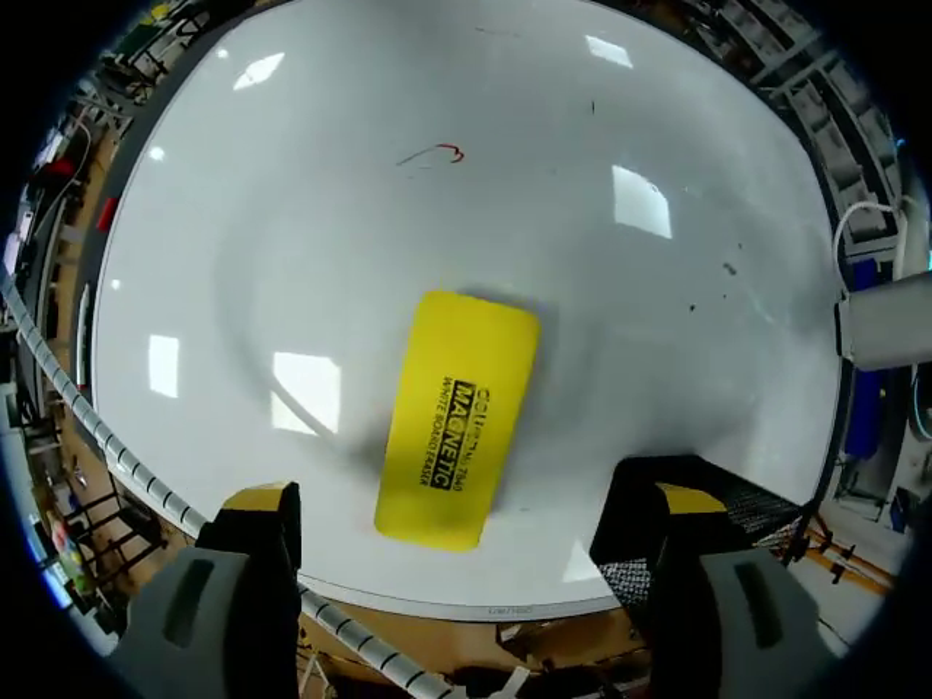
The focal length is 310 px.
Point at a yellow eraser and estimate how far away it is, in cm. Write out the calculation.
Position in the image: (471, 345)
Opposite edges: (395, 408), (511, 437)
Apparent size = sqrt((511 - 395)^2 + (437 - 408)^2) = 120 px
Physical size: about 4.7 cm
Depth = focal length * physical size / apparent size = 310 * 4.7 / 120 = 12.1 cm
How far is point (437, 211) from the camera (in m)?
0.141
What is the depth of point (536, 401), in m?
0.147
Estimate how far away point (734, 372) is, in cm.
15.6
